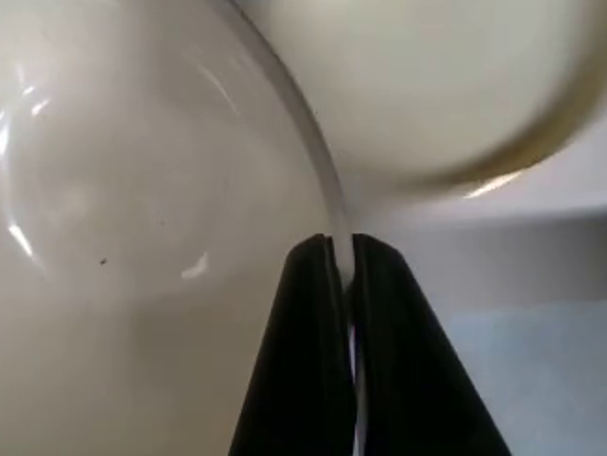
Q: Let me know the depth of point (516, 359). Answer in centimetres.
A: I'd say 60.3 cm.
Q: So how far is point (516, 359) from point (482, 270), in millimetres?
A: Close to 115 mm.
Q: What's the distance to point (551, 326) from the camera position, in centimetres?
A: Roughly 60.5 cm from the viewpoint.
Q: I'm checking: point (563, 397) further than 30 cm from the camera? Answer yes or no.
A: Yes.
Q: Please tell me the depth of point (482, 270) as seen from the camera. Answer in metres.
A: About 0.557 m.
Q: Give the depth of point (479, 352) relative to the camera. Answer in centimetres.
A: It's about 61.3 cm away.
